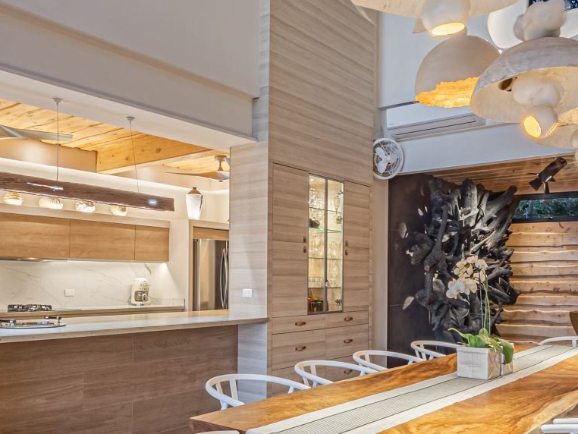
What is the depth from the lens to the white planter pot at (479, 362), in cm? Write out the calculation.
Opposite edges: (456, 363), (502, 363)
Real size across the view: about 23.9 cm
Apparent size = 502 - 456 = 46 px
Focal length: about 610 px
Depth = focal length * real size / apparent size = 610 * 23.9 / 46 = 316.9 cm
